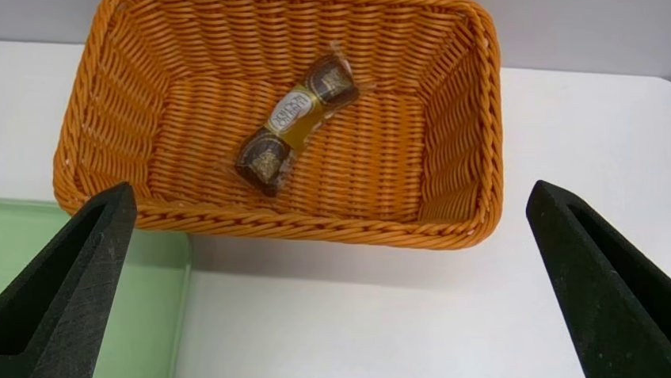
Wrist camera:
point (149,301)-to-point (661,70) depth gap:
9.9 centimetres
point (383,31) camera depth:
40.8 centimetres
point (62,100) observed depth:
44.9 centimetres
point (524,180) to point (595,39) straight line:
12.7 centimetres
